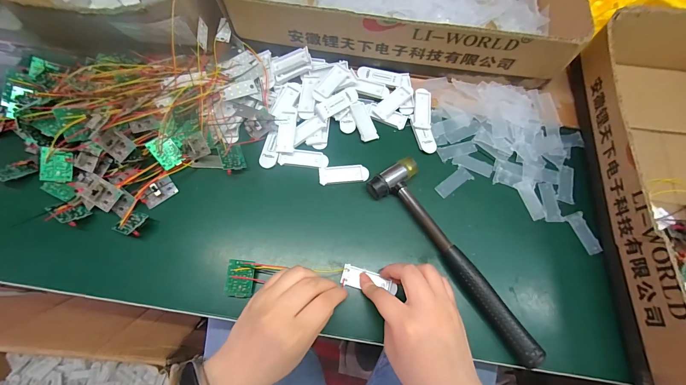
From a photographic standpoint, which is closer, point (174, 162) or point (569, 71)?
point (174, 162)

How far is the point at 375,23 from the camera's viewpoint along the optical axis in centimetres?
31.7

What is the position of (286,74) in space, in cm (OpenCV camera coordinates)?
(-7.2, -15.0, 37.7)

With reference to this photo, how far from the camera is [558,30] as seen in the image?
14.92 inches

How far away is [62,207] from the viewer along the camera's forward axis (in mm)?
306

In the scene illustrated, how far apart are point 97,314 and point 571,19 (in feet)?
2.946

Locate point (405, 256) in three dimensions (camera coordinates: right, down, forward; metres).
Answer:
(0.068, 0.069, 0.319)

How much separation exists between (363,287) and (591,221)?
0.894 ft

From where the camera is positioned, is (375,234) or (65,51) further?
(65,51)

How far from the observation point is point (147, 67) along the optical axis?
1.178ft

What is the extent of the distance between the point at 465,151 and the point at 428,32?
14.4cm

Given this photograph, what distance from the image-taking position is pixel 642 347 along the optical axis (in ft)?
0.902

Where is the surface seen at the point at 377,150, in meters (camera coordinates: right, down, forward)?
(0.042, -0.051, 0.364)

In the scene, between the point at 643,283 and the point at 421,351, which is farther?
the point at 643,283

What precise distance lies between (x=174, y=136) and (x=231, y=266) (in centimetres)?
16.6

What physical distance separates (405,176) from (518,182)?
5.53 inches

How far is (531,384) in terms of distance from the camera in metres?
0.892

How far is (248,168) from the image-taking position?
13.52 inches

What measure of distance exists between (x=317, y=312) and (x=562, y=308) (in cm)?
26.4

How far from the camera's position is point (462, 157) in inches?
14.32

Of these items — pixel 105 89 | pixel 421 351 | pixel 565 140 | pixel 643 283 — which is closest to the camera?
pixel 421 351

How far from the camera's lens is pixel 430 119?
14.49 inches

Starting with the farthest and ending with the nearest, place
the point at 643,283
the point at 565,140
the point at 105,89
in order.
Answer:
the point at 565,140, the point at 105,89, the point at 643,283
